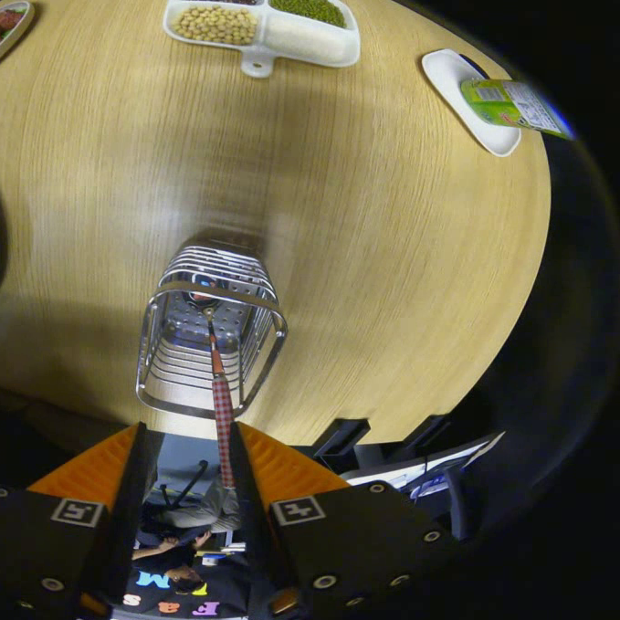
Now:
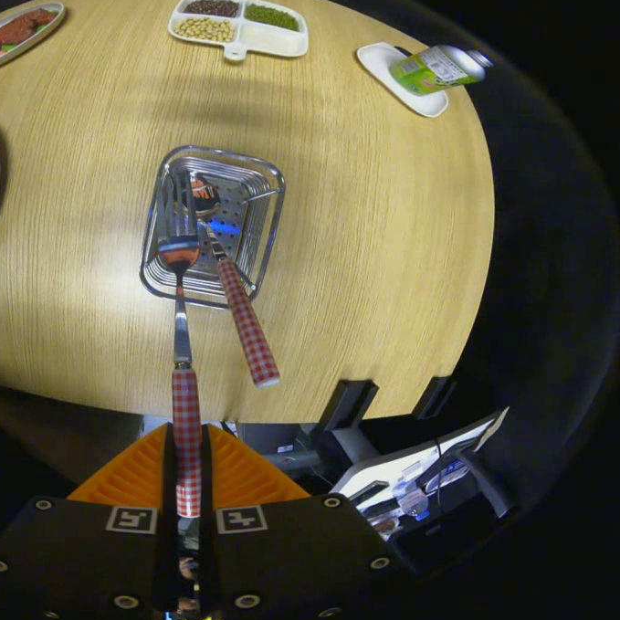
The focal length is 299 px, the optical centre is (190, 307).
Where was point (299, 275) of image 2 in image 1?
[310, 339]
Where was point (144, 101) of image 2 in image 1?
[141, 136]
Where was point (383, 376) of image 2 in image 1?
[380, 416]
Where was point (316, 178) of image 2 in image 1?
[347, 241]
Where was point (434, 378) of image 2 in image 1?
[430, 416]
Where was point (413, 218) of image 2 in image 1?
[447, 281]
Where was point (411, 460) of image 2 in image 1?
[398, 473]
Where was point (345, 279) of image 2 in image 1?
[357, 343]
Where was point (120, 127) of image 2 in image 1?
[115, 172]
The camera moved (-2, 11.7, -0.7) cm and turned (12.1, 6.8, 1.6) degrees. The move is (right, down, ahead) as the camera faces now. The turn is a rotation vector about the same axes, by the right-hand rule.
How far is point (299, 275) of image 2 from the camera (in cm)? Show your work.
In image 1: (310, 339)
Lens distortion: too large to triangulate
Depth ≈ 25.7 cm
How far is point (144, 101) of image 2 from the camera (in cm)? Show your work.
In image 1: (141, 136)
Lens distortion: too large to triangulate
Depth ≈ 21.2 cm
